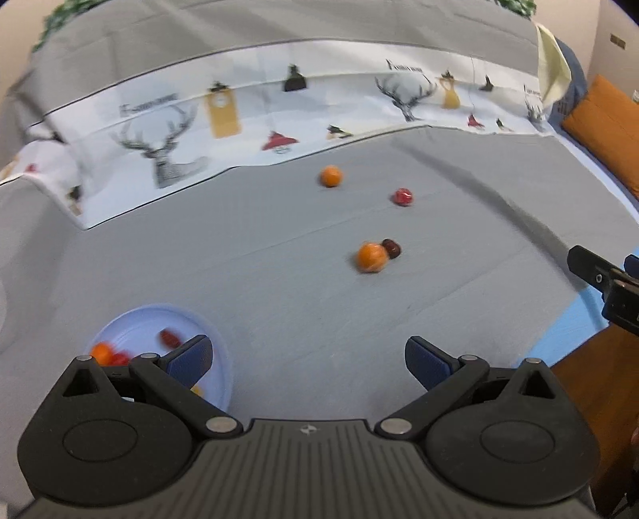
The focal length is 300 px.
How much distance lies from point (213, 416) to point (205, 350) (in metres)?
0.071

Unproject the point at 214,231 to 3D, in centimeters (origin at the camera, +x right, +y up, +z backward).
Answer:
(-15.0, 5.4, -44.1)

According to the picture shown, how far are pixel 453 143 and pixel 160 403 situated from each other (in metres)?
0.736

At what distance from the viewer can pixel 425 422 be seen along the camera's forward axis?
0.060 m

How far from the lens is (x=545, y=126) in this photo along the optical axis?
2.554 feet

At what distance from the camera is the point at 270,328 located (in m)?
0.341

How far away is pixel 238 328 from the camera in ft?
1.116

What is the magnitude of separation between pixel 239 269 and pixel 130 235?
0.223m

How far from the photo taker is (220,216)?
461 mm

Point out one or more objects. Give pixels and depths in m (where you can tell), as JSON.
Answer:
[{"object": "red fruit", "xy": [401, 197], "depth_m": 0.478}, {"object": "big orange", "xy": [371, 257], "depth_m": 0.378}, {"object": "dark brown fruit", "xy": [392, 248], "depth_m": 0.403}, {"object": "grey sheet", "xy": [280, 304], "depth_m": 0.364}, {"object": "blue plate", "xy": [217, 355]}]

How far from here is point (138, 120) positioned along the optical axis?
1.616 feet

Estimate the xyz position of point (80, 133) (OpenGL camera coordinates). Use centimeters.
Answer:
(-47.4, 27.4, -42.7)

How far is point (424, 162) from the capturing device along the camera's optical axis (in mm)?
562

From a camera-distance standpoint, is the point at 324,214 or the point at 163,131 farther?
the point at 163,131

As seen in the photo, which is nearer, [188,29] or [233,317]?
[233,317]

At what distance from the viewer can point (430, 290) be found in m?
0.374

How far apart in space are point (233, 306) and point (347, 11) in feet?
2.171

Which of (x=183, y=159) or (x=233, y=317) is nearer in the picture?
(x=233, y=317)
